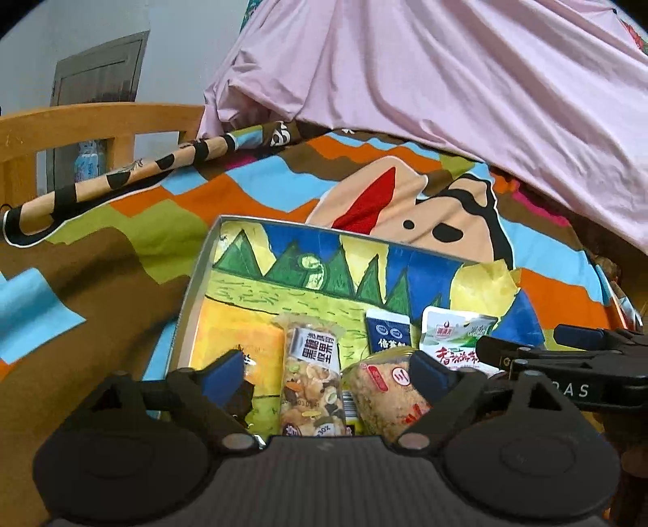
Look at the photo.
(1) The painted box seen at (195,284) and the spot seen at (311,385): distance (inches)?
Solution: 4.6
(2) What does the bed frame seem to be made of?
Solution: The bed frame seems to be made of wood.
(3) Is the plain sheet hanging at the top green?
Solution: No, the plain sheet at the top is pale pink.
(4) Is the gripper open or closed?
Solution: It is open.
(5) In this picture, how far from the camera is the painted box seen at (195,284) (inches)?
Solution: 8.3
